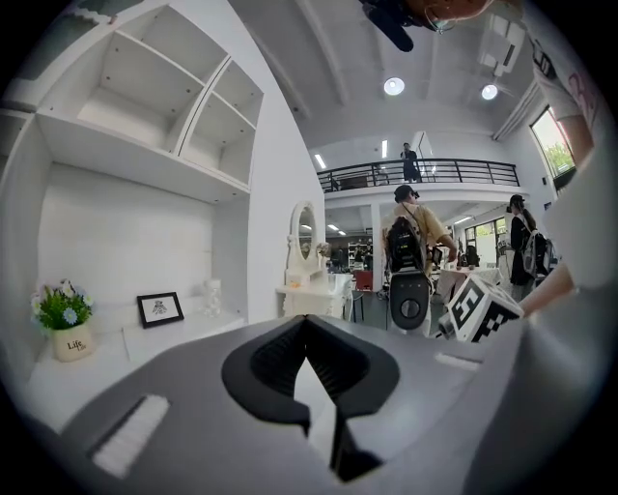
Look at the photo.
Query: Of the surface at [272, 159] and the surface at [330, 200], which has the smaller depth?
Result: surface at [272, 159]
Query: Please compare the surface at [414, 270] and the surface at [207, 172] and say which is nearer to the camera.
Result: surface at [207, 172]
Query: The surface at [330, 200] is how far from the surface at [414, 270]? Give it in cm. A rough figure will do. Just the number.
Result: 360
